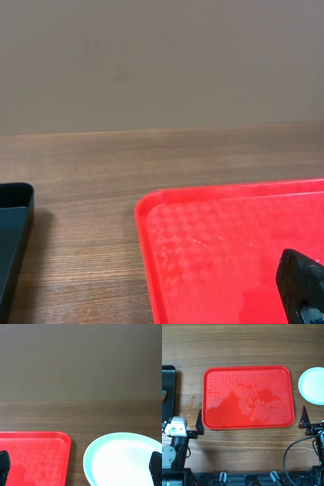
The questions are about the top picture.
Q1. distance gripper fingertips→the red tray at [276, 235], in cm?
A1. About 30.1 cm straight-line.

